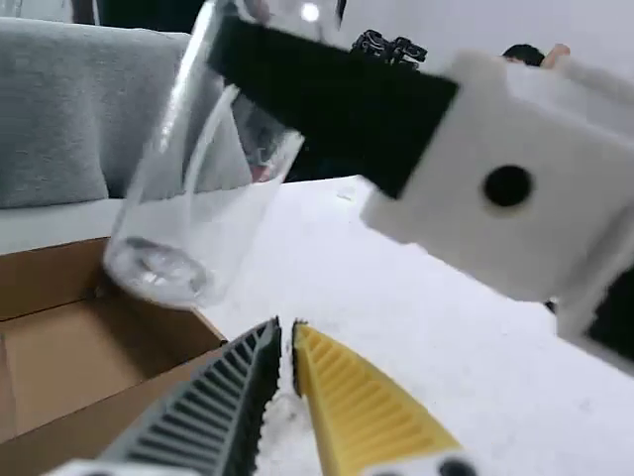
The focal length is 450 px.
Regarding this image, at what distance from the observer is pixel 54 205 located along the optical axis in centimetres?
46.7

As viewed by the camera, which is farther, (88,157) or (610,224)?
(88,157)

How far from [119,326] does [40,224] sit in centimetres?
18.3

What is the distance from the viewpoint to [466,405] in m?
0.32

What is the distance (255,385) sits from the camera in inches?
3.94

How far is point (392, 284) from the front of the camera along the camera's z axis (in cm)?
46.0

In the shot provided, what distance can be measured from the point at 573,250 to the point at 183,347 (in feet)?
0.83

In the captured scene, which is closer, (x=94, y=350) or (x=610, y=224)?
(x=610, y=224)

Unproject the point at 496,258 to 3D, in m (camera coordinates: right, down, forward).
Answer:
(0.038, 0.004, 0.096)

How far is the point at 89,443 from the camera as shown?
0.724 ft

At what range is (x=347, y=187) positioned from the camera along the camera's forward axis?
72.4cm

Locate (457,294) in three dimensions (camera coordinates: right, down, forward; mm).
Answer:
(144, 58, 466)

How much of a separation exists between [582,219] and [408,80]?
0.141 ft

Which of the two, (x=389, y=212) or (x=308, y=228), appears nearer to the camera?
(x=389, y=212)

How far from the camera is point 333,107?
0.10 m

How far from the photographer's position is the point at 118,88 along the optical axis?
16.69 inches
